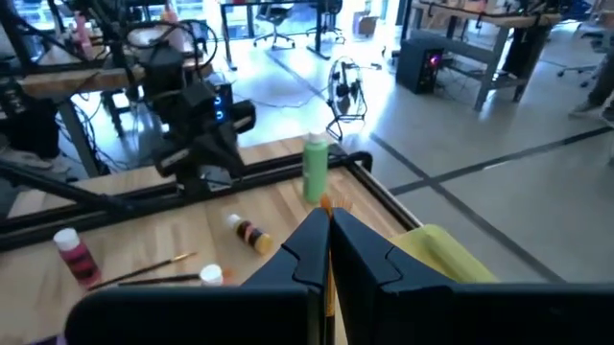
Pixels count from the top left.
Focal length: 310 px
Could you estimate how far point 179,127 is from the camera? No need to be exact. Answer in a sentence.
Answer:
The camera is 0.5 m from point 179,127.
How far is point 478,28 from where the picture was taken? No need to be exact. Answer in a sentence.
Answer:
It's about 3.1 m away.
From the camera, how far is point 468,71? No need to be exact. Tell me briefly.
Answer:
Somewhere near 3.2 m.
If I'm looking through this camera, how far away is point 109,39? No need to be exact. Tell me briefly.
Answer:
Looks like 1.4 m.
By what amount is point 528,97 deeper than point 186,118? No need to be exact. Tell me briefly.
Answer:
2.8 m behind.
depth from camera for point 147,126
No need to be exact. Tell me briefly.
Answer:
Close to 2.6 m.
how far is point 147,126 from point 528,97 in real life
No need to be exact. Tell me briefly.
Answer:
approx 3.8 m
